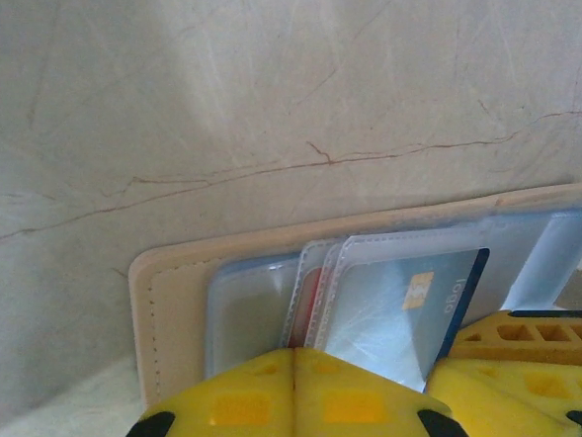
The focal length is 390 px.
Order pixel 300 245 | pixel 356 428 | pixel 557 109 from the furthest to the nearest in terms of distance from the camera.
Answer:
pixel 557 109 > pixel 300 245 > pixel 356 428

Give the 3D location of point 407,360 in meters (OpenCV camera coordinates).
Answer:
(0.036, 0.043, 0.118)

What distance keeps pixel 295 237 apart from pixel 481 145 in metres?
0.06

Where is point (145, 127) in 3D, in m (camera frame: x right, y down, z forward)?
(-0.022, -0.014, 0.058)

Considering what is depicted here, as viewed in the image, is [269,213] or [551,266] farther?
[551,266]

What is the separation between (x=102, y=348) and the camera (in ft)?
0.24

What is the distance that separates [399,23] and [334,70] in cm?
1.6

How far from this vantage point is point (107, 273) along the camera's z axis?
0.07m

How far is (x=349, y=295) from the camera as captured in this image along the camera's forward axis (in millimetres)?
95

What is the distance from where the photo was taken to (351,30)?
0.221 feet

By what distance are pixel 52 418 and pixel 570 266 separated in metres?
0.18

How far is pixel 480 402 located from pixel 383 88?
0.09m

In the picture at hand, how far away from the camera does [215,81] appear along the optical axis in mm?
60

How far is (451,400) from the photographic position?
0.375 feet

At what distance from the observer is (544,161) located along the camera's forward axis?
0.12 meters

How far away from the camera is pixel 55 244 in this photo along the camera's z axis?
6.0 cm

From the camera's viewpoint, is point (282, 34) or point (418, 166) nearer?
point (282, 34)

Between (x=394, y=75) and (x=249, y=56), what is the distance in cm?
3.1

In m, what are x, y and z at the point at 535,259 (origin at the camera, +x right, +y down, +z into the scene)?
(0.091, 0.015, 0.143)

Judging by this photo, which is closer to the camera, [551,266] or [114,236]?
[114,236]

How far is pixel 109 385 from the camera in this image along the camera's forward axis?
0.08 metres

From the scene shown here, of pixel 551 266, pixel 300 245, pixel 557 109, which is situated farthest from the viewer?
pixel 551 266
